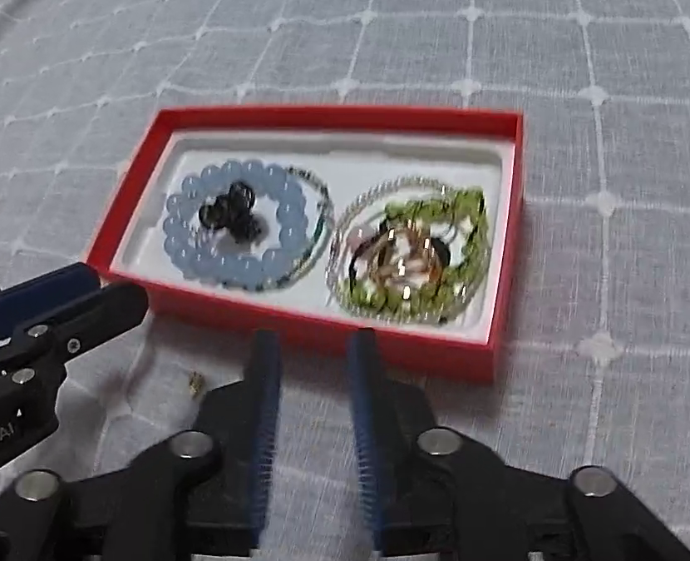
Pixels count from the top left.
So how far away from us is the surface at (552, 167) in this picture? -> Roughly 23.4 centimeters.
Which is farther out, the surface at (225, 27) or the surface at (568, 188)? -> The surface at (225, 27).
How far off is the surface at (574, 214) from whoever took this picture? -> Roughly 22.0 centimeters.
In three-dimensional space, how far apart are the surface at (506, 143) and the surface at (613, 372)? -> Roughly 10.3 centimeters.
distance camera the surface at (506, 143) -> Roughly 19.2 centimeters.
What's the depth of the surface at (528, 518) in this frame? -> Roughly 6.6 centimeters.
What's the depth of the surface at (613, 372) in this frame? -> Roughly 18.6 centimeters.
